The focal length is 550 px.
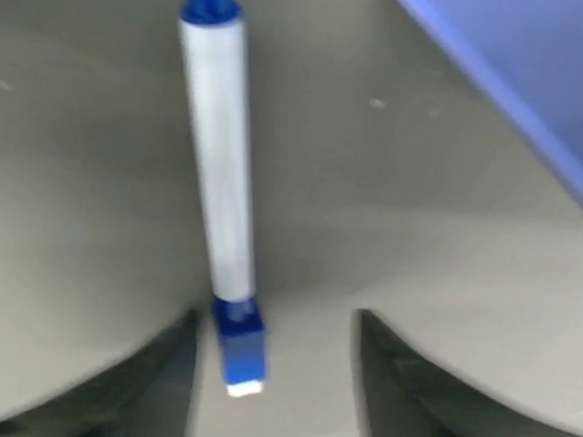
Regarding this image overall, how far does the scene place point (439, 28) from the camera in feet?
0.273

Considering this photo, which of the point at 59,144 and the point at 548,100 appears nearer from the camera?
the point at 548,100

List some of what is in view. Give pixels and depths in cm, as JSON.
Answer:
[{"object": "white pen", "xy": [218, 149], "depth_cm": 10.7}]

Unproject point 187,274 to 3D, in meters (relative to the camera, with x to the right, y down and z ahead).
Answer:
(-0.026, 0.014, 0.135)

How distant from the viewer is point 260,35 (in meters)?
0.101

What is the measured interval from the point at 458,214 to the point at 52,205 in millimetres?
101

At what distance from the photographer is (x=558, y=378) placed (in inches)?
9.62

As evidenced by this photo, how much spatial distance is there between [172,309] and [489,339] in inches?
4.77

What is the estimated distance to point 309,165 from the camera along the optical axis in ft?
0.404

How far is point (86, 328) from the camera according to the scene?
0.137 meters

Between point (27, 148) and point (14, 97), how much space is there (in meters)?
0.010

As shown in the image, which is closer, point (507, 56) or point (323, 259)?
point (507, 56)

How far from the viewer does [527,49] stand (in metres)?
0.069

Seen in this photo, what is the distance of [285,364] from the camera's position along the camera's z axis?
0.570 ft

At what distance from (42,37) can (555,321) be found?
19.4 centimetres

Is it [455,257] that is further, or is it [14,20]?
[455,257]

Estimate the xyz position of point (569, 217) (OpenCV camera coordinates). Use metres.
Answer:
(0.083, 0.000, 0.164)

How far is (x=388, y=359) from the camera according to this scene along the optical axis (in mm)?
107
